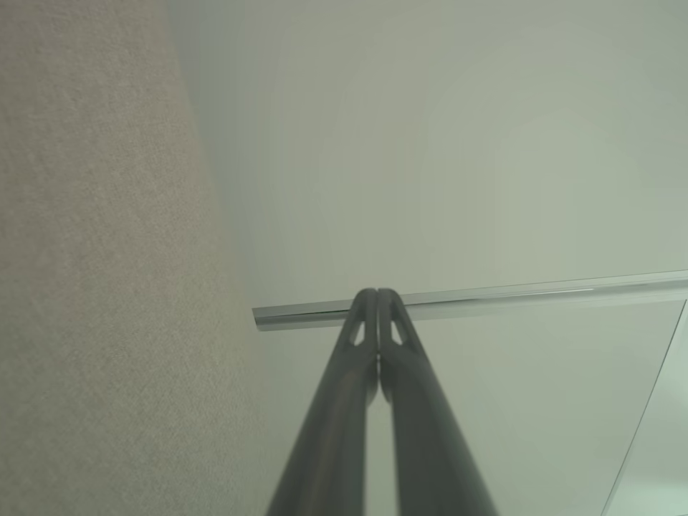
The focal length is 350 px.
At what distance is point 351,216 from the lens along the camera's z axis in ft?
2.249

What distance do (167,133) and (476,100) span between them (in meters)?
0.509

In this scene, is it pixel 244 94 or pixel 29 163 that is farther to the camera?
pixel 244 94

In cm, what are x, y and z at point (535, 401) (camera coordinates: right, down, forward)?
(53.4, 40.1, 89.1)

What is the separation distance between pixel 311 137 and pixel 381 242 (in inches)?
9.36

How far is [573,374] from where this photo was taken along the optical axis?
0.851 meters

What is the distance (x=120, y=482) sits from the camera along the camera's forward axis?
18.8 centimetres

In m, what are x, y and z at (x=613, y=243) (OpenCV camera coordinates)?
(0.599, -0.035, 0.702)

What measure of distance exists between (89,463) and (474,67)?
674 mm

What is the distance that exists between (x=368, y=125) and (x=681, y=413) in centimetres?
128.3

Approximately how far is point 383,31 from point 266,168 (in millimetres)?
295

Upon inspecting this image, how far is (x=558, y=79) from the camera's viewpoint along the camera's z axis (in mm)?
575

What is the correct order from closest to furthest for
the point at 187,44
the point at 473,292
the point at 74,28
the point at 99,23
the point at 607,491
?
the point at 74,28, the point at 99,23, the point at 187,44, the point at 473,292, the point at 607,491

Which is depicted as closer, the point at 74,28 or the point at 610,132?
the point at 74,28

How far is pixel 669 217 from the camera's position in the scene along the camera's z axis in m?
0.673

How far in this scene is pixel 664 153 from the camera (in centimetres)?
61.8

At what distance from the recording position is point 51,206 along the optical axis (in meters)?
0.176

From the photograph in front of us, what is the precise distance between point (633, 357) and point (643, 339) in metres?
0.061

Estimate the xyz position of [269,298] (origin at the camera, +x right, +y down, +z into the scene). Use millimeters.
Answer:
(-158, 87, 766)

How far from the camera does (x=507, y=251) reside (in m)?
0.716

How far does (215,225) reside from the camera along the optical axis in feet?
1.174

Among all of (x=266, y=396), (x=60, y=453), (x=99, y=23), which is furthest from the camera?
(x=266, y=396)

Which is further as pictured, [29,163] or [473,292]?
[473,292]
